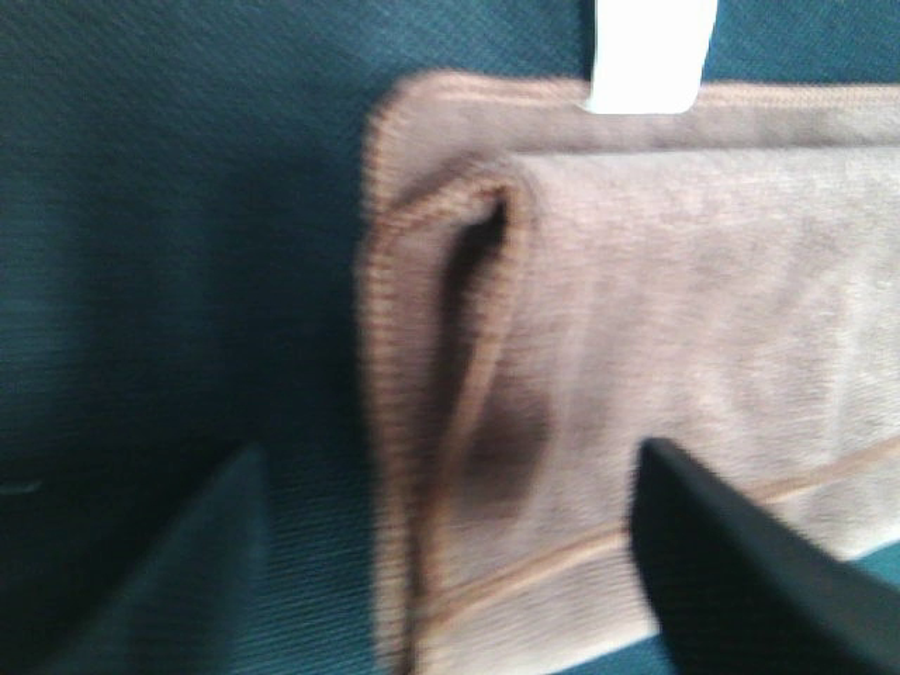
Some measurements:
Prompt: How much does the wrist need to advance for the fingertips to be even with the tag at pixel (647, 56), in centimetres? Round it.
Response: Approx. 7 cm

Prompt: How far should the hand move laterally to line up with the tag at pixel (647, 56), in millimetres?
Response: Right 47 mm

